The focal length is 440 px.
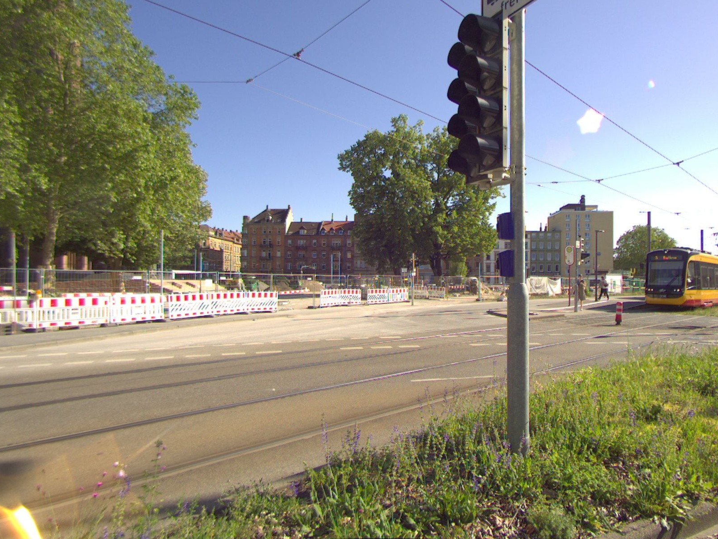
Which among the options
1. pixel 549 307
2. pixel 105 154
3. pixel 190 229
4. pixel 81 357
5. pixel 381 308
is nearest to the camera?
pixel 81 357

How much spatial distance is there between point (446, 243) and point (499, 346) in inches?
1779

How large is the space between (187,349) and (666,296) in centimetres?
2493

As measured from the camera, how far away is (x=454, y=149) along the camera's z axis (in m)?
3.13

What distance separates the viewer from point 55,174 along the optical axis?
26708 mm

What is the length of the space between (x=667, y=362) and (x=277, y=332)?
9.42 m

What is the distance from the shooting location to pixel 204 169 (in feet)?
146

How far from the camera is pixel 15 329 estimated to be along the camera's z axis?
14.1 m

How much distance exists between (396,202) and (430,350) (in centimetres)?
4090

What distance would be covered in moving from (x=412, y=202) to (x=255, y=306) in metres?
29.9

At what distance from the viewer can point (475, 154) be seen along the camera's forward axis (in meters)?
3.17

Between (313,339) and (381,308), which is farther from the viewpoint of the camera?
(381,308)

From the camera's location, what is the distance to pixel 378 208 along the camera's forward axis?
5069cm

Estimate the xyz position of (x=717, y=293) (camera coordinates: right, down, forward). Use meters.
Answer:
(23.88, 1.56, 27.95)

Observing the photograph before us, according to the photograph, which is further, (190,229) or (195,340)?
(190,229)

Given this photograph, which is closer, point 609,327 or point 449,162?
point 449,162

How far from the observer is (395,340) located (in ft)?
34.7

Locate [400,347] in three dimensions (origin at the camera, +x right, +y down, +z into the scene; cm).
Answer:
(90, 162, 944)

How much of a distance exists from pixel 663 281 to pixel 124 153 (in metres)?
30.7

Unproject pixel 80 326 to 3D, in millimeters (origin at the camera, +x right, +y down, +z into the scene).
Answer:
(-8989, 1772, 14902)

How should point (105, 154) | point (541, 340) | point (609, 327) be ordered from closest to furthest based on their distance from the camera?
point (541, 340) < point (609, 327) < point (105, 154)

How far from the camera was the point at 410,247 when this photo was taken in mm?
54369

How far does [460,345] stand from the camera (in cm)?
968
